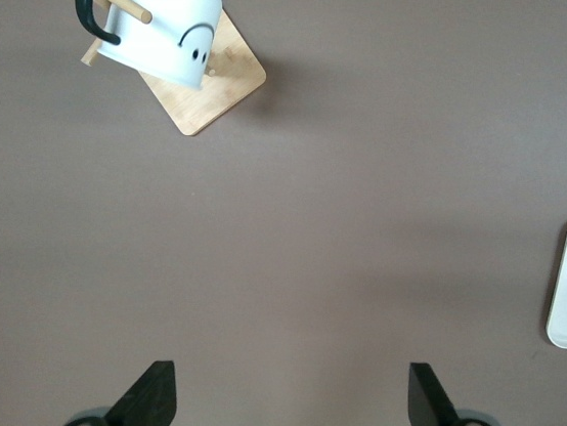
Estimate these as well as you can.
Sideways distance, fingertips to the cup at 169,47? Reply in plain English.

Taken left-right from the claw, the cup at 169,47 is located 11.5 centimetres left.

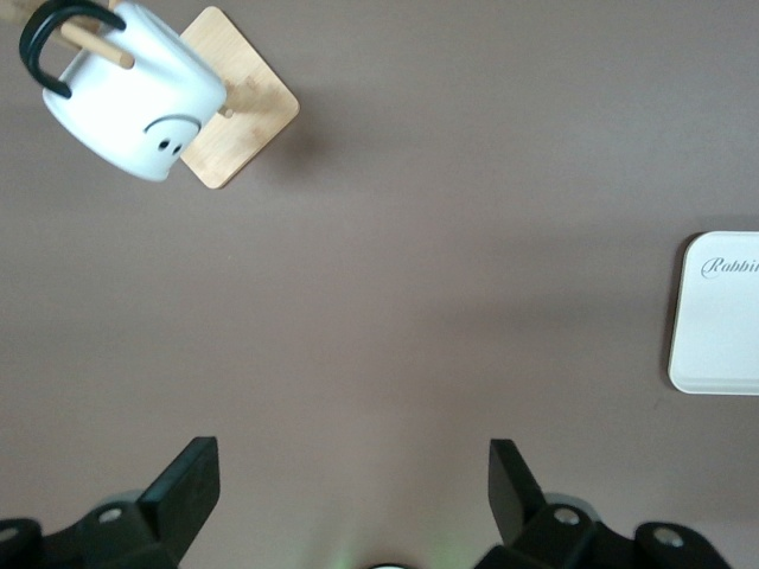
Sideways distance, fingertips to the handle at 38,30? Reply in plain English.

Taken left-right from the claw, the handle at 38,30 is located 18.9 centimetres left.

